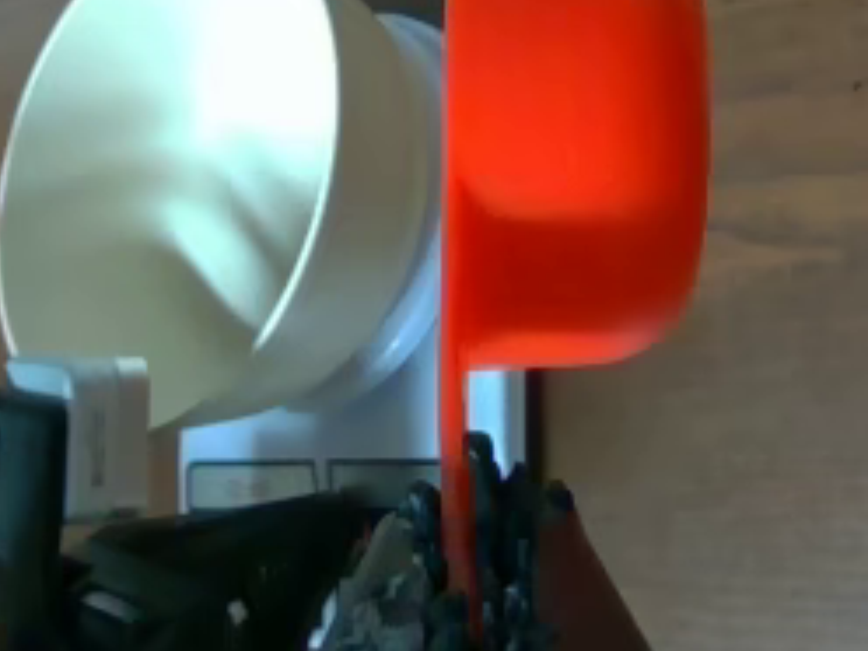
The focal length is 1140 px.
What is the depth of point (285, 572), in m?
0.34
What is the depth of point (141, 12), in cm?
39.4
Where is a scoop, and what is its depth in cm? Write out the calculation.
Location: (568, 117)
Edges: (444, 258), (699, 263)
Span in pixels = √((699 − 444)² + (263 − 258)²) = 255 px
Real span ≈ 2.2 cm
Depth = focal length × real span ÷ span in pixels = 1140 × 2.2 ÷ 255 = 9.8 cm
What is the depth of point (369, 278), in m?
0.33
